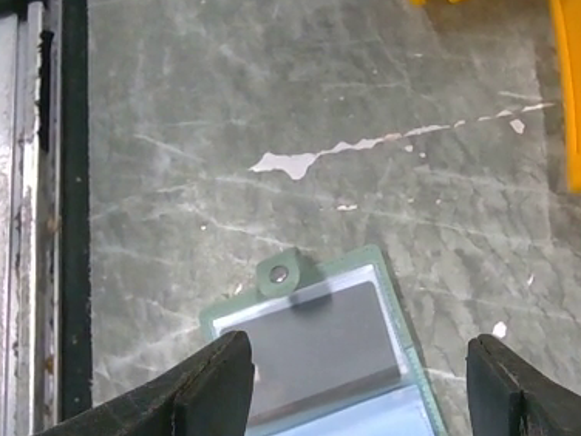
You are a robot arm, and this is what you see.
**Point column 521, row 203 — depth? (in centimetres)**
About 30.7 cm from the camera.

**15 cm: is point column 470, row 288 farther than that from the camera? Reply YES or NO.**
YES

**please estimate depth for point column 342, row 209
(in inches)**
I'd say 13.2 in.

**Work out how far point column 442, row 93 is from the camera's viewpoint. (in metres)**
I'd estimate 0.341 m.

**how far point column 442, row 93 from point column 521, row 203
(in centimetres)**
Around 7.9 cm.

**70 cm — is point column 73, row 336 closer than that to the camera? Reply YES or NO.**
YES

